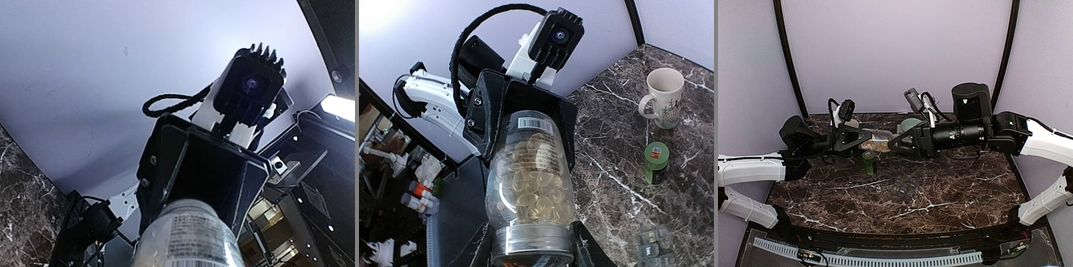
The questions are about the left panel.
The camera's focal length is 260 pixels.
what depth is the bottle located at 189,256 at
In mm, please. The depth is 82 millimetres.
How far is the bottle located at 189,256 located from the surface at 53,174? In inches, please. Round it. Close to 30 inches.
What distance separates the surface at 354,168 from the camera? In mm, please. Maybe 3340 millimetres.
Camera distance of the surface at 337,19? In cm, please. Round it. Close to 226 centimetres.
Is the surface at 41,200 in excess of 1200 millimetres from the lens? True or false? False
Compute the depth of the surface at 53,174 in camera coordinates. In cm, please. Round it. Maybe 73 centimetres.
